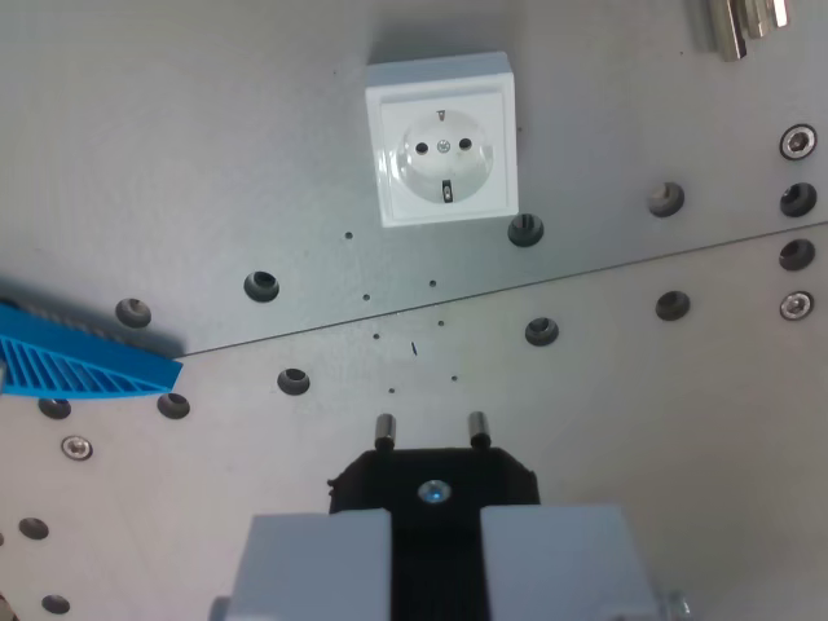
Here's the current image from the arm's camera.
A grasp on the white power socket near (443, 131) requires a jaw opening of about 59 mm.
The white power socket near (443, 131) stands 52 mm high.
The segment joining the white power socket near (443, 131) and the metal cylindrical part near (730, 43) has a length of 132 mm.
